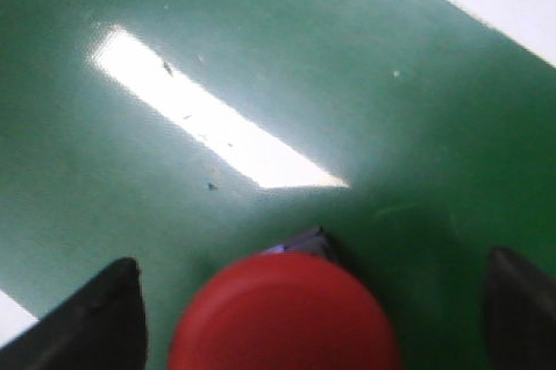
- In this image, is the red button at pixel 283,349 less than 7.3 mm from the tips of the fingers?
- no
